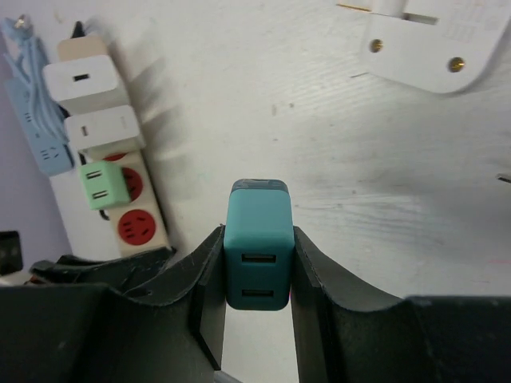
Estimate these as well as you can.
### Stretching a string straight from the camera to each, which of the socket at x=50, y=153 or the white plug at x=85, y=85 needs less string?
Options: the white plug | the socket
the white plug

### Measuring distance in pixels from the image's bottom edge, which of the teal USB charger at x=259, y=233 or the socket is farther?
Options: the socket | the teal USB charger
the socket

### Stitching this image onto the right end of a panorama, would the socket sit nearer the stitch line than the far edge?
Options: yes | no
yes

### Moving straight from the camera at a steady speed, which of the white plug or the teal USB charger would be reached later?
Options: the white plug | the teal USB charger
the white plug

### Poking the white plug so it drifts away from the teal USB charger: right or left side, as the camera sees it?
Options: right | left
right

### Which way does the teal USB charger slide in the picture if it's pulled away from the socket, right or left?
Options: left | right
right

